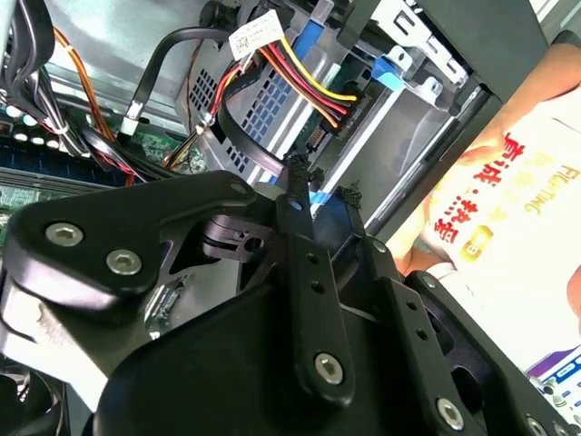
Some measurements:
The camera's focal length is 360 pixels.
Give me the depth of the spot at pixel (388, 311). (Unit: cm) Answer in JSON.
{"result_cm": 9.0}
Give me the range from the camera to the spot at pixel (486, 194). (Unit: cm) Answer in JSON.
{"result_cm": 66.0}
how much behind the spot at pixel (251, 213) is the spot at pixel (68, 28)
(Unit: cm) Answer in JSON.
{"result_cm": 11.8}
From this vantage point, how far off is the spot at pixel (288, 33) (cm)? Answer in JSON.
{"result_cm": 19.6}
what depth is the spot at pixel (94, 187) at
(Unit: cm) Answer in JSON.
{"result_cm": 26.1}
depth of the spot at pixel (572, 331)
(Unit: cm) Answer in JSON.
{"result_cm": 63.1}
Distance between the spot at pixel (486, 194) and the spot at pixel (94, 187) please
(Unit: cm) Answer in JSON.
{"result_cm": 64.4}
